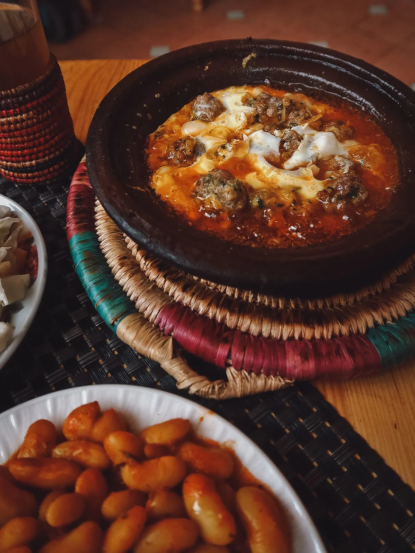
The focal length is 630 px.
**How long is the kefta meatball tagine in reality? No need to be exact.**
Approximately 170 millimeters.

